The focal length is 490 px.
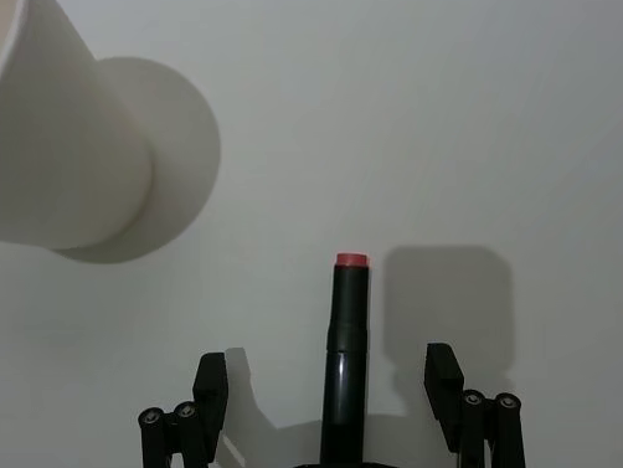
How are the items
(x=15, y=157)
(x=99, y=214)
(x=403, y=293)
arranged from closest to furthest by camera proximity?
(x=15, y=157) → (x=99, y=214) → (x=403, y=293)

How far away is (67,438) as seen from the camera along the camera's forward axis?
19.3 cm

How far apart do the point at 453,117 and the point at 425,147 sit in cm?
1.9

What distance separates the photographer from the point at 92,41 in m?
0.224

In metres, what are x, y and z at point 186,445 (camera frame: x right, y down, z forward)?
(-0.034, 0.057, 0.133)

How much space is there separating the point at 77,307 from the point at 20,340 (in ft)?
0.087

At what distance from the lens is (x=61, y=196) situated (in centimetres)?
14.7

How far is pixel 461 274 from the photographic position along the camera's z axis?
0.200 m

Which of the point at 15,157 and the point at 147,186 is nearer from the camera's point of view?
the point at 15,157

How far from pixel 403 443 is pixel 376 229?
8.5 centimetres

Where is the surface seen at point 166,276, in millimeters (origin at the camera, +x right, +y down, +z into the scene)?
(-60, 17, 203)

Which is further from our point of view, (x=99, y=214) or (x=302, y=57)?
(x=302, y=57)

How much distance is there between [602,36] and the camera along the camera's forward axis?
0.216 metres

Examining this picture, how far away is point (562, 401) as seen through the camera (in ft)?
0.625

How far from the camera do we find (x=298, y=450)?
0.620ft

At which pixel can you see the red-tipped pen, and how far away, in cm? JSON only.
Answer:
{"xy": [343, 320], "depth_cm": 18.1}

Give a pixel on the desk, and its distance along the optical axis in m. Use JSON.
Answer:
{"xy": [541, 107], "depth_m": 0.211}

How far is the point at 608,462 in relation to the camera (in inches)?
7.36

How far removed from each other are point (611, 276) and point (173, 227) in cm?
18.2
